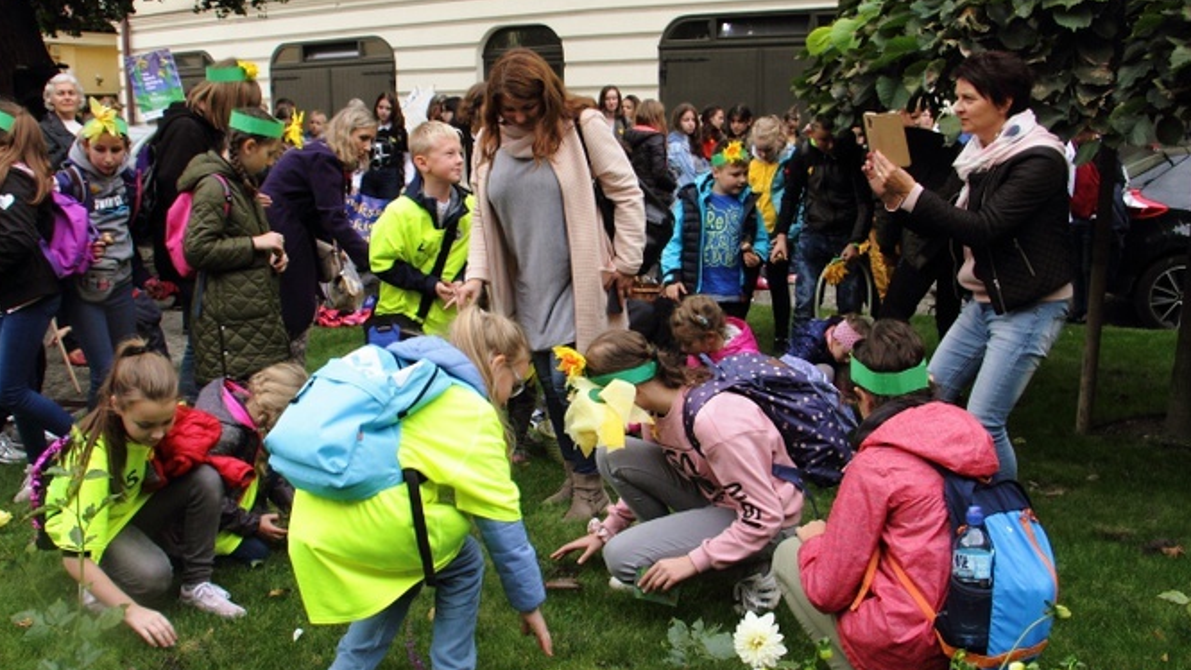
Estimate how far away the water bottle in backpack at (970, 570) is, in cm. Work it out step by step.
Edges: (974, 504), (961, 649)
Real size ≈ 36.7 cm
Size in the image = √((974 - 961)² + (649 - 504)²) = 146 px
Focal length ≈ 1160 px
Depth = focal length · real size / size in the image = 1160 · 36.7 / 146 = 291.6 cm
